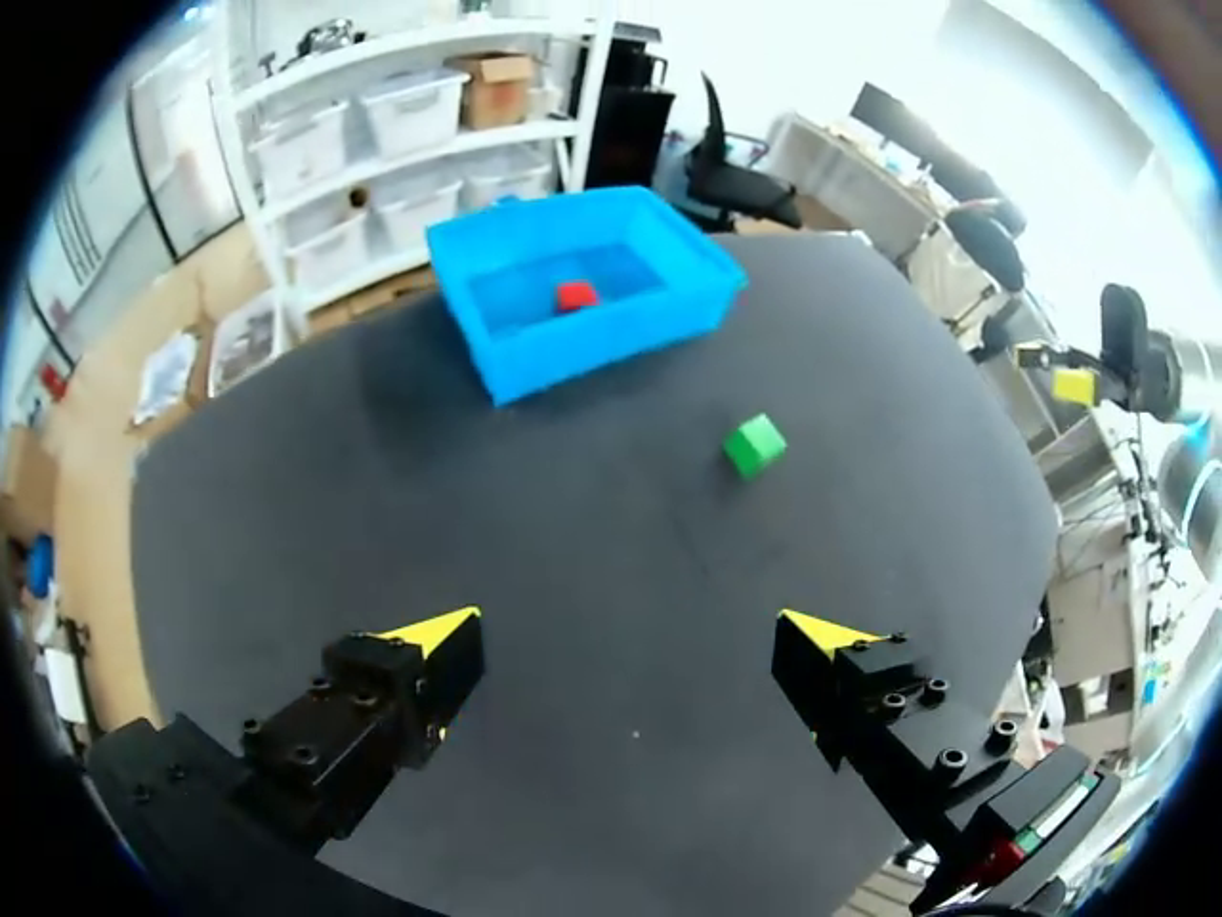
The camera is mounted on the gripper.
> Would you mind estimating how wide the green cube at (757, 444) is (centimeters)?
4.2 centimetres
> Find the real distance, not the image one, between the blue plastic box at (478, 247) and the red cube at (575, 295). Use centimeters.
10.9 centimetres
> Distance of the blue plastic box from the lens (centimeters)?
30.8 centimetres
> What's the z-distance of the red cube at (575, 295) from the camera (centimeters)?
30.8 centimetres
> Where along the depth axis is the green cube at (757, 444), counting from the camera (centimeters)?
28.1 centimetres
